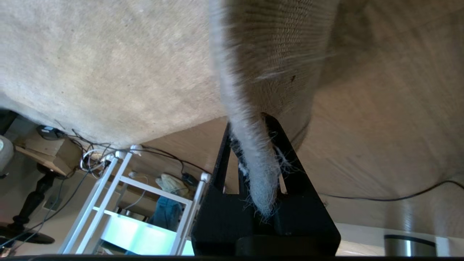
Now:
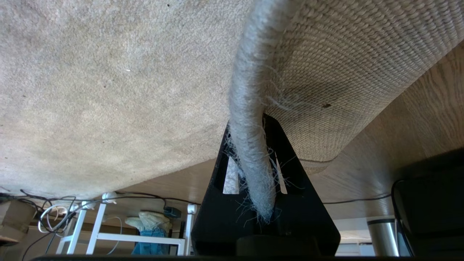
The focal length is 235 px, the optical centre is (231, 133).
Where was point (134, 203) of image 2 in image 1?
[157, 163]
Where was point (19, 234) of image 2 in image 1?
[67, 168]
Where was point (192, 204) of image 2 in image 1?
[206, 173]
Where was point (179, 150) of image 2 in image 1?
[187, 103]
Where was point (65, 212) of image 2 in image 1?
[103, 160]
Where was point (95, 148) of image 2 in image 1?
[123, 90]
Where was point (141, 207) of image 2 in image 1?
[164, 169]
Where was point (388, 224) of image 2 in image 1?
[408, 242]
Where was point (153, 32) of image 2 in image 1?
out of view
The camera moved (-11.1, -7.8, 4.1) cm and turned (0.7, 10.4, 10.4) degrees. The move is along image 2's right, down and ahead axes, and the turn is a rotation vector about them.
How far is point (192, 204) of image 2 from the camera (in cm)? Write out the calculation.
In image 1: (206, 173)
Lens distortion: small
Corrected for the turn = (206, 173) rotated by (-0.7, -10.4, -10.4) degrees = (170, 185)
Parallax in x = 170 - 192 = -22 px
Pixels from centre = 170 - 231 = -61 px
Depth = (focal length * move right - pixels from centre * move ahead) / parallax = (235 * (-11.1) - (-61) * 4.1) / (-22) = (-2608.5 - (-250.1)) / (-22) = -2358.4 / (-22) = 107.2 cm
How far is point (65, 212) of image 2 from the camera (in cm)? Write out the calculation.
In image 1: (103, 160)
Lens distortion: small
Corrected for the turn = (103, 160) rotated by (-0.7, -10.4, -10.4) degrees = (49, 196)
Parallax in x = 49 - 65 = -16 px
Pixels from centre = 49 - 231 = -182 px
Depth = (focal length * move right - pixels from centre * move ahead) / parallax = (235 * (-11.1) - (-182) * 4.1) / (-16) = (-2608.5 - (-746.2)) / (-16) = -1862.3 / (-16) = 116.4 cm
